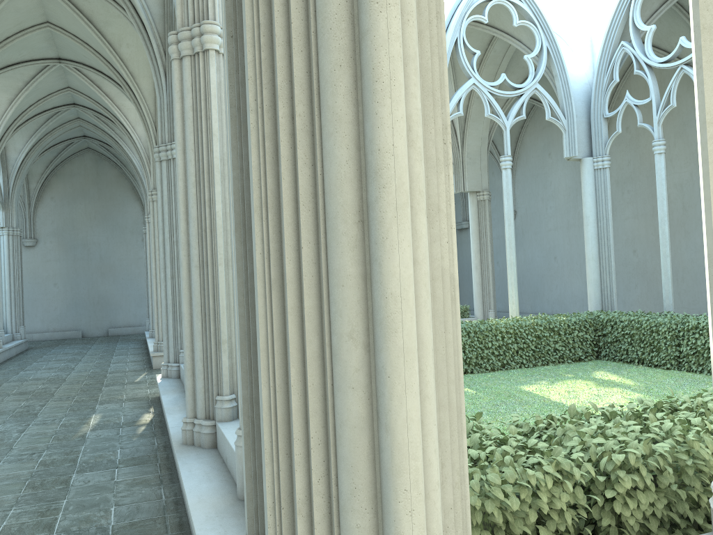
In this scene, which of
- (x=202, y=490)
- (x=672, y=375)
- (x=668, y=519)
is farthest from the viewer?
(x=672, y=375)

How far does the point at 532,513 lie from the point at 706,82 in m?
1.96

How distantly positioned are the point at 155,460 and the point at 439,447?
515 cm

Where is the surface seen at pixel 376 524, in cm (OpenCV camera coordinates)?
(6, 75, 179)

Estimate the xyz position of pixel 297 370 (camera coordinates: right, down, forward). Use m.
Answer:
(-0.18, 0.31, 1.87)

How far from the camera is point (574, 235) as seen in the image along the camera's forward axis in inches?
780

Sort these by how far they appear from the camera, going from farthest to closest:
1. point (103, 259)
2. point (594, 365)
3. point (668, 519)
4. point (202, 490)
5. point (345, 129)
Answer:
point (103, 259) > point (594, 365) > point (202, 490) > point (668, 519) > point (345, 129)

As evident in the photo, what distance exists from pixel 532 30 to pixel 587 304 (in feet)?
32.3

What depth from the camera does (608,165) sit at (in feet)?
41.3

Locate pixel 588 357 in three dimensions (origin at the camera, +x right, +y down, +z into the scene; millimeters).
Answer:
(4242, 1640, 11315)

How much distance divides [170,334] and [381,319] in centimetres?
864

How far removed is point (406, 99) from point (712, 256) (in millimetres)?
1576

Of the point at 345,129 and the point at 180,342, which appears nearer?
the point at 345,129

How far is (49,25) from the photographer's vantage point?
13.7 meters

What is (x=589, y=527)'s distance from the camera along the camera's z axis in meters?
2.91

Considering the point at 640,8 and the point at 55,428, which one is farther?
the point at 640,8

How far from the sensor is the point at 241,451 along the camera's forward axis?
13.1 feet

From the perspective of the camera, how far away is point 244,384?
2.29 m

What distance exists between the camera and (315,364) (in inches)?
73.2

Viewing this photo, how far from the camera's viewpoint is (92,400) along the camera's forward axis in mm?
10071

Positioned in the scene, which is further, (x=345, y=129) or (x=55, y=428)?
(x=55, y=428)

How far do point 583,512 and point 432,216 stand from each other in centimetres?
164

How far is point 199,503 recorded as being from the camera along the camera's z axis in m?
3.97
